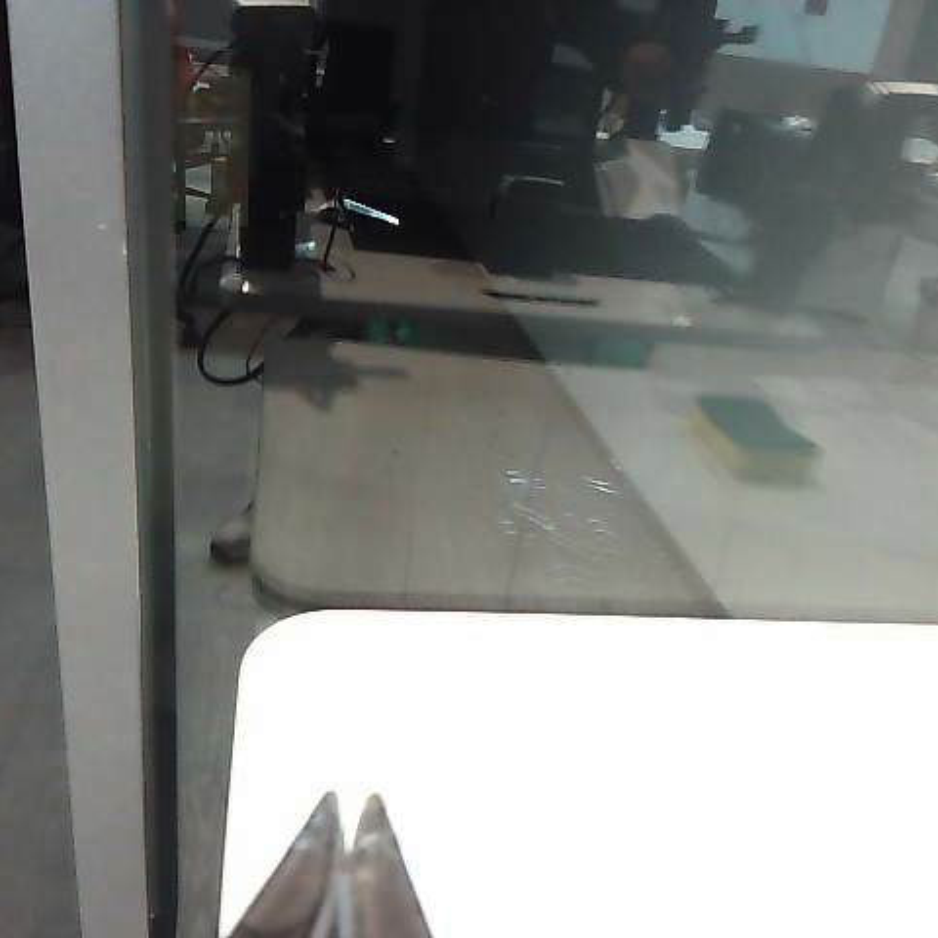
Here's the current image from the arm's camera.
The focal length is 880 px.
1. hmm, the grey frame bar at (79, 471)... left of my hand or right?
Left
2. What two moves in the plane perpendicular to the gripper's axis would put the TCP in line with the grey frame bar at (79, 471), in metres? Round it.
0.14 meters left and 0.10 meters down
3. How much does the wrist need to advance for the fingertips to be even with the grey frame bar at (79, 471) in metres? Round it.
0.25 meters
